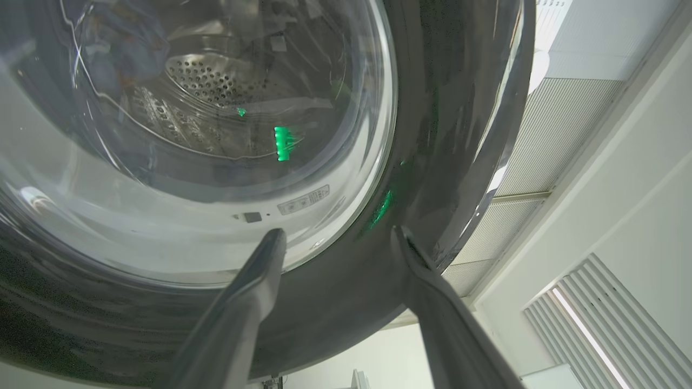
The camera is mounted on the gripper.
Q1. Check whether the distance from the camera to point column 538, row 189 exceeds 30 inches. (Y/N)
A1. Y

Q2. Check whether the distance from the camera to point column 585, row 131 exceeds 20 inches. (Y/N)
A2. Y

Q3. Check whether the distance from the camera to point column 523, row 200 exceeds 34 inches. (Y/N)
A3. Y

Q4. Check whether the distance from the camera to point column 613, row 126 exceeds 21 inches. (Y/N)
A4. Y

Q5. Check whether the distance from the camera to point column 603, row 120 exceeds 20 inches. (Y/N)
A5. Y

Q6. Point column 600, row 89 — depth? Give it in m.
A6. 0.930 metres, roughly.

